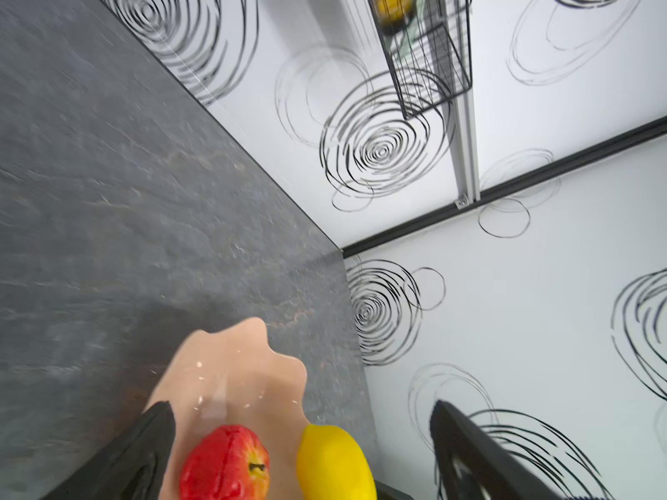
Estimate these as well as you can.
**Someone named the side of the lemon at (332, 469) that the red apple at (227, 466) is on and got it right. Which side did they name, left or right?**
Left.

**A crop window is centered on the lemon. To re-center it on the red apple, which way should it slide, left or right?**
Left.

